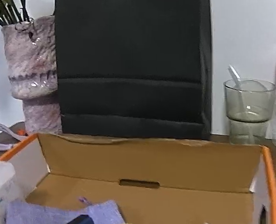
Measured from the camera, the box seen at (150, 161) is 36.8 centimetres away.
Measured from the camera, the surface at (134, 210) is 33.8 centimetres away.
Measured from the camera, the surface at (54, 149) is 41.6 centimetres away.
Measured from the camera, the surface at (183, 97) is 41.2 centimetres away.
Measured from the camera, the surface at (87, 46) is 45.4 centimetres away.
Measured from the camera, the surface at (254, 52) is 45.9 centimetres away.
